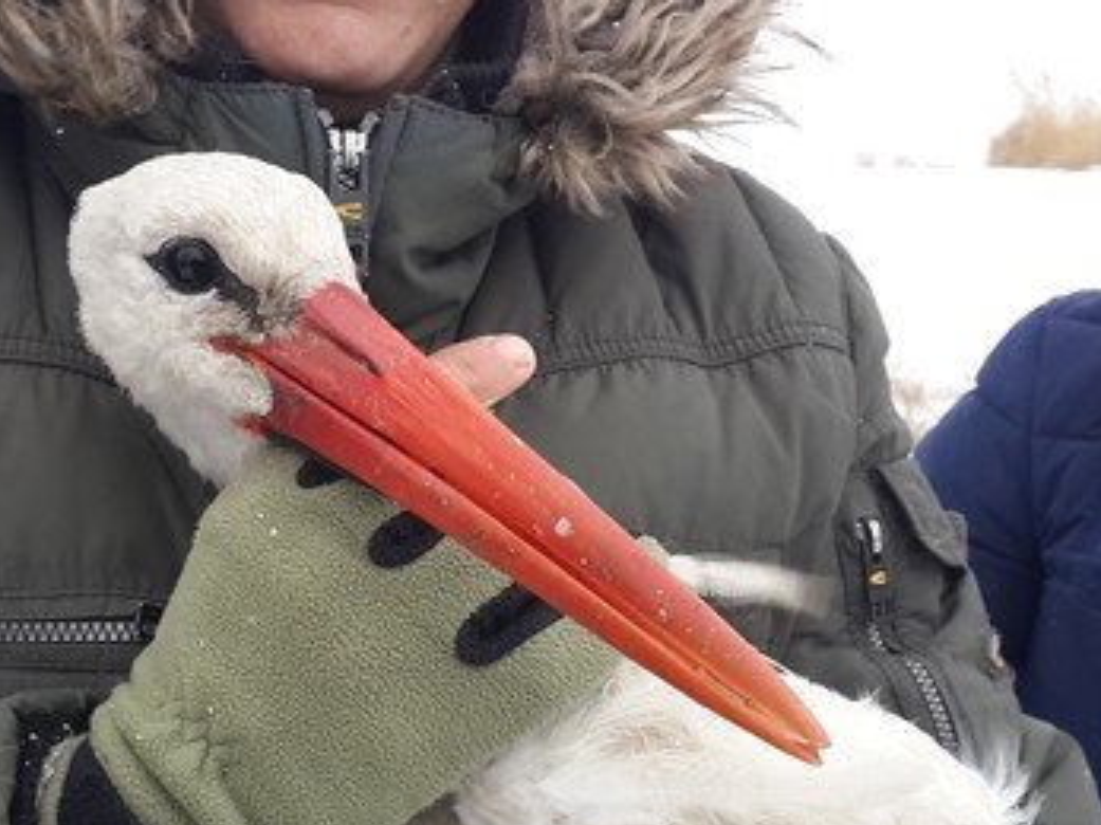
Input: Is the green glove more than 50 mm wide, edge to edge? Reply YES or NO.
Output: YES
Input: At what distance from the camera does the green glove appear? Use millimeters. Tell me briefly.
Output: Somewhere near 727 mm.
